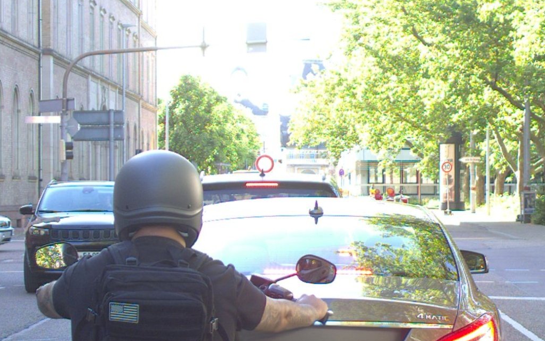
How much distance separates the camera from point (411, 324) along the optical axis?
7.98 meters

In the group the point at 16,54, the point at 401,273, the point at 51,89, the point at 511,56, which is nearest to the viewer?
the point at 401,273

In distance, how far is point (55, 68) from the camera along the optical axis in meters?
60.7

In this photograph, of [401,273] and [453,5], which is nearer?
[401,273]

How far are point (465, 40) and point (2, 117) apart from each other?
25.9 meters

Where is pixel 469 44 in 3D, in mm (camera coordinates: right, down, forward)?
(7518, -4795, 69668)

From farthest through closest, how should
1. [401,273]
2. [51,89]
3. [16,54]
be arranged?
1. [51,89]
2. [16,54]
3. [401,273]

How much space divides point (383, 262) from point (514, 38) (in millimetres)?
61823

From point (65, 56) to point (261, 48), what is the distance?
440 inches

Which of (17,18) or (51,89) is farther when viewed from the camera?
(51,89)

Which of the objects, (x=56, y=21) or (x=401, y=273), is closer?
(x=401, y=273)

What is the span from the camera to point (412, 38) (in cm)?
7689

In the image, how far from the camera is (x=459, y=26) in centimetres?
7060

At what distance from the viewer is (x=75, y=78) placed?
208ft

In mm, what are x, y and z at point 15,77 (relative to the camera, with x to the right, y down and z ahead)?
(-7488, -2699, 53676)

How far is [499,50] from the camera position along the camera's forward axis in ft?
228

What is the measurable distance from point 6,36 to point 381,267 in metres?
44.2

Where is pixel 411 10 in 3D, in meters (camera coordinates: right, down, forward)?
(5.68, -6.49, 74.63)

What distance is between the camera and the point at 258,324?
512cm

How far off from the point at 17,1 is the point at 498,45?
2223 centimetres

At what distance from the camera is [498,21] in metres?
69.6

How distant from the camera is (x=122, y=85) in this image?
2987 inches

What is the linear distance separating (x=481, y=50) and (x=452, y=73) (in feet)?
17.0
